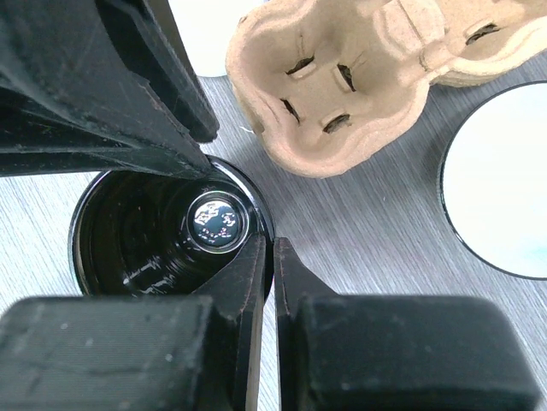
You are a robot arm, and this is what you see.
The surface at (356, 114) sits 22.9 cm from the camera.
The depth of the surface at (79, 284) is 14.5 cm.
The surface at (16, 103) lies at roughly 7.7 cm from the camera.
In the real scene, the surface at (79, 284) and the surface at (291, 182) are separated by 16.3 cm, point to point.
